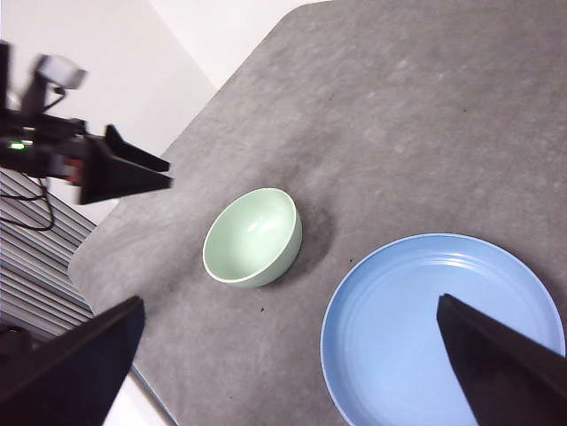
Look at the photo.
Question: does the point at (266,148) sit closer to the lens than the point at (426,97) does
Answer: No

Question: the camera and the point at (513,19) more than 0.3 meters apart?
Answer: Yes

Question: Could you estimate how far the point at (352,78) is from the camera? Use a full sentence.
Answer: Looking through the camera, the point at (352,78) is about 0.663 meters away.

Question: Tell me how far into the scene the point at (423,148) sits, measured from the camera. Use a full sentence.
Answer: The distance from the camera to the point at (423,148) is 0.497 meters.

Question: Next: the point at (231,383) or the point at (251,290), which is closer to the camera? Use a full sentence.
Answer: Comparing the point at (231,383) with the point at (251,290), the nearer to the camera is the point at (231,383).

